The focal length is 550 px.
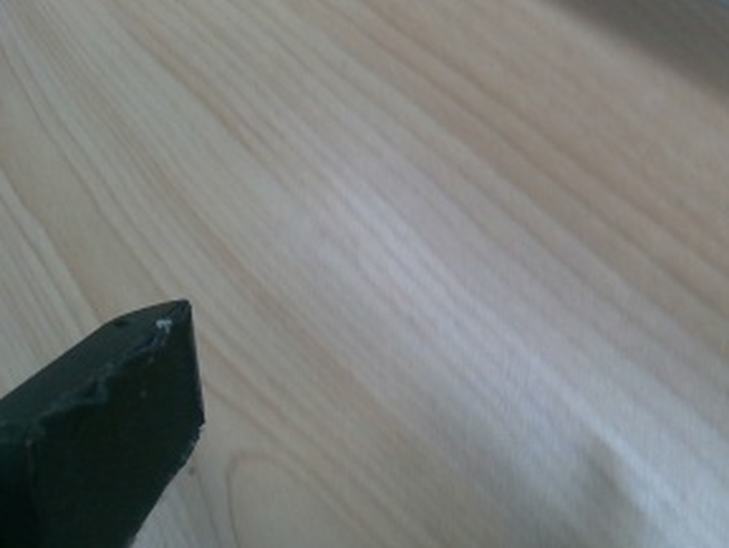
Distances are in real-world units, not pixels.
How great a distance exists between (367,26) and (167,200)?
99mm

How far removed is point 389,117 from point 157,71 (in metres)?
0.092

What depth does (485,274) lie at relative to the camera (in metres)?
0.157

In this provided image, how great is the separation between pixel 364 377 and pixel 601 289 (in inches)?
2.79

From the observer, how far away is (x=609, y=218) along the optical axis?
15.9 centimetres

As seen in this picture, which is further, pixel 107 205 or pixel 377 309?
pixel 107 205

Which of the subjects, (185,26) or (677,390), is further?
(185,26)

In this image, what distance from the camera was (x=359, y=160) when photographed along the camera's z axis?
0.182 meters

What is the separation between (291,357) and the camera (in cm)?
15.4

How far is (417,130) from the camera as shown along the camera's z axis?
18.5cm

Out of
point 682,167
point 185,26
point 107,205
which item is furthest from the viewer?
point 185,26

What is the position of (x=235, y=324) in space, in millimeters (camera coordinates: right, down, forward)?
(-36, 15, 162)

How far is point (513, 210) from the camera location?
0.542 ft

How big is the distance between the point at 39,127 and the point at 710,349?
0.760 ft

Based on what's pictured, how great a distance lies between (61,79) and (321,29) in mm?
100

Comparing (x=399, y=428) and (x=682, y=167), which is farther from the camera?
(x=682, y=167)

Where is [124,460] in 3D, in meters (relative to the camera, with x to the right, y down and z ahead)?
(-0.029, 0.023, 0.069)

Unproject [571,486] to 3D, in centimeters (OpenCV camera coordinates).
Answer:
(5.0, 5.2, 12.8)

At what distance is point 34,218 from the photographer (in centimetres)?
19.0

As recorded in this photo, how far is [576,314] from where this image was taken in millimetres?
147

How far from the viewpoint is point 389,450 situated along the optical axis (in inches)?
5.46

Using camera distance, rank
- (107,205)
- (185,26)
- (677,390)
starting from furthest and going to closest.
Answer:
(185,26) → (107,205) → (677,390)

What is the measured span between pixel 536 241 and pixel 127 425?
4.85 inches
